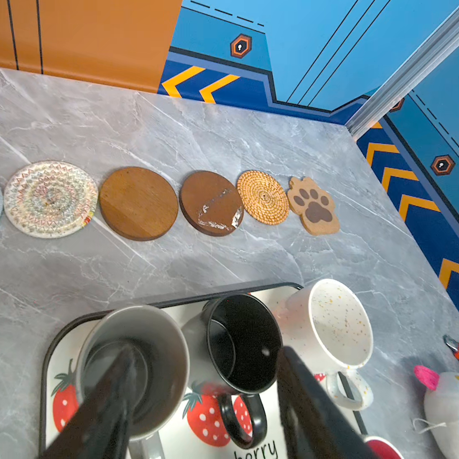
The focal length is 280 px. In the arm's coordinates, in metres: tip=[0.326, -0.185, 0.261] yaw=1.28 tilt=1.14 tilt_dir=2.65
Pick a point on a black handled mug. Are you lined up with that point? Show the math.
Black handled mug: at (232, 336)
Spot straight below the gripper: (103, 405)
Offset right in the image ≈ 0.136 m
Offset up in the image ≈ 0.066 m
Image right, in the arm's axes = (cos(yaw), sin(yaw)) = (cos(1.28), sin(1.28)) = (0.287, 0.958)
Image up, in the arm's axes = (-sin(yaw), cos(yaw)) = (-0.958, 0.287)
Move = offset right × image right + offset up × image up = 0.136 × (0.287, 0.958) + 0.066 × (-0.958, 0.287) = (-0.024, 0.149) m
Goal = tip + move = (0.326, -0.185) + (-0.024, 0.149) = (0.302, -0.036) m
Length of the move = √((-0.024)² + 0.149²) = 0.151 m
Lined up (within 0.02 m)? 0.151 ≥ 0.02, so no
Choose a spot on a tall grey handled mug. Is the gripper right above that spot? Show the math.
Tall grey handled mug: at (143, 327)
Spot straight below the gripper: (103, 405)
Offset right in the image ≈ 0.014 m
Offset up in the image ≈ 0.052 m
Image right, in the arm's axes = (cos(yaw), sin(yaw)) = (cos(1.28), sin(1.28)) = (0.287, 0.958)
Image up, in the arm's axes = (-sin(yaw), cos(yaw)) = (-0.958, 0.287)
Move = offset right × image right + offset up × image up = 0.014 × (0.287, 0.958) + 0.052 × (-0.958, 0.287) = (-0.046, 0.028) m
Goal = tip + move = (0.326, -0.185) + (-0.046, 0.028) = (0.280, -0.157) m
Length of the move = √((-0.046)² + 0.028²) = 0.054 m
Lined up (within 0.02 m)? 0.054 ≥ 0.02, so no
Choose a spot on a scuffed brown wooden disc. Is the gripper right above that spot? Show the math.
Scuffed brown wooden disc: at (210, 196)
Spot straight below the gripper: (103, 405)
Offset right in the image ≈ 0.109 m
Offset up in the image ≈ 0.259 m
Image right, in the arm's axes = (cos(yaw), sin(yaw)) = (cos(1.28), sin(1.28)) = (0.287, 0.958)
Image up, in the arm's axes = (-sin(yaw), cos(yaw)) = (-0.958, 0.287)
Move = offset right × image right + offset up × image up = 0.109 × (0.287, 0.958) + 0.259 × (-0.958, 0.287) = (-0.217, 0.179) m
Goal = tip + move = (0.326, -0.185) + (-0.217, 0.179) = (0.109, -0.006) m
Length of the move = √((-0.217)² + 0.179²) = 0.281 m
Lined up (within 0.02 m)? 0.281 ≥ 0.02, so no
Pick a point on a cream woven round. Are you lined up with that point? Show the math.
Cream woven round: at (51, 191)
Spot straight below the gripper: (103, 405)
Offset right in the image ≈ -0.107 m
Offset up in the image ≈ 0.209 m
Image right, in the arm's axes = (cos(yaw), sin(yaw)) = (cos(1.28), sin(1.28)) = (0.287, 0.958)
Image up, in the arm's axes = (-sin(yaw), cos(yaw)) = (-0.958, 0.287)
Move = offset right × image right + offset up × image up = -0.107 × (0.287, 0.958) + 0.209 × (-0.958, 0.287) = (-0.231, -0.043) m
Goal = tip + move = (0.326, -0.185) + (-0.231, -0.043) = (0.095, -0.228) m
Length of the move = √((-0.231)² + (-0.043)²) = 0.235 m
Lined up (within 0.02 m)? 0.235 ≥ 0.02, so no
